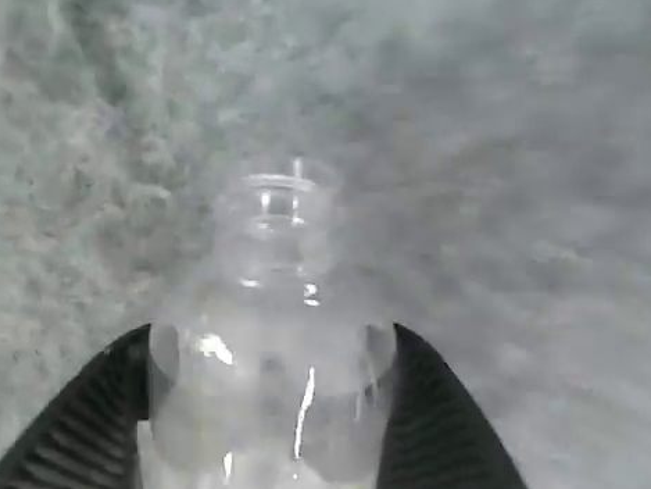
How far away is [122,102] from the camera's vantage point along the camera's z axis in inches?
4.66

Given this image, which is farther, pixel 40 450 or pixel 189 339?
pixel 189 339

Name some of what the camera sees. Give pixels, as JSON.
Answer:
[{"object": "capless clear bottle", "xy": [269, 378]}]

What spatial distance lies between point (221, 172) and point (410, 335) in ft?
0.163

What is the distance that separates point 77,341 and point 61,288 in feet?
0.046

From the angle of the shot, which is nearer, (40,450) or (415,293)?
(40,450)

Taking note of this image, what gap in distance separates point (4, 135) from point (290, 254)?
0.200 feet

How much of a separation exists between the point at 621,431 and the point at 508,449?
0.027 metres

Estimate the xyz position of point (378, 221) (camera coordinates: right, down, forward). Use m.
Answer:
(0.011, -0.005, 0.131)

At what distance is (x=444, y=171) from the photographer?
126 mm

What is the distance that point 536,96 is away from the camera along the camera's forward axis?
0.120 meters

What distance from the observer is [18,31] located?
0.368 ft

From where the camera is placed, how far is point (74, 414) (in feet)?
0.317

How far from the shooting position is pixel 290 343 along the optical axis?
0.126 metres

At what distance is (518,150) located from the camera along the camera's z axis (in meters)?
0.124

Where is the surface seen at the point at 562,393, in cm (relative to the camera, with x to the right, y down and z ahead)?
(5.6, 3.5, 15.2)

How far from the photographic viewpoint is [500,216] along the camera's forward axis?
0.131 meters
